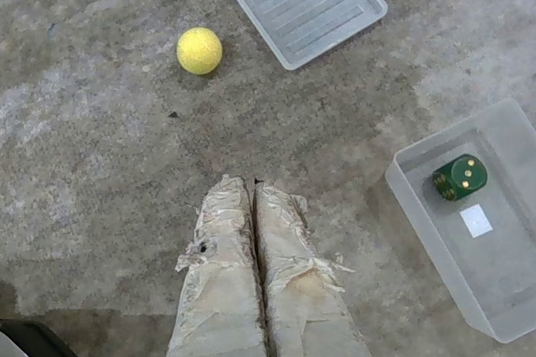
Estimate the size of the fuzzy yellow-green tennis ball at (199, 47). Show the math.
True span ≈ 6.4 cm
Edges: (199, 27), (199, 74)
Span in pixels = 74 - 27 = 47 px
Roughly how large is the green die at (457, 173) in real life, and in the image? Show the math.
True span ≈ 4.9 cm
Edges: (451, 161), (469, 194)
Span in pixels = √((469 - 451)² + (194 - 161)²) = 38 px
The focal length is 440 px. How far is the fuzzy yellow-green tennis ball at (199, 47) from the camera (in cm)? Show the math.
Distance from the camera = focal length · true span / span in pixels = 440 · 6.4 / 47 = 59.9 cm
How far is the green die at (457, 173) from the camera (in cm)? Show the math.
Distance from the camera = focal length · true span / span in pixels = 440 · 4.9 / 38 = 56.7 cm
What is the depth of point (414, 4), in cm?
66.2
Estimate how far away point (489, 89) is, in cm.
63.6
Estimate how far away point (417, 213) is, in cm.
58.5
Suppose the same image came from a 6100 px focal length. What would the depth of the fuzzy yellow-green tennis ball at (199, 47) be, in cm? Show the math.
Distance from the camera = focal length · true span / span in pixels = 6100 · 6.4 / 47 = 830.6 cm
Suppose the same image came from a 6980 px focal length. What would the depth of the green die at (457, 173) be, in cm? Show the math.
Distance from the camera = focal length · true span / span in pixels = 6980 · 4.9 / 38 = 900.1 cm
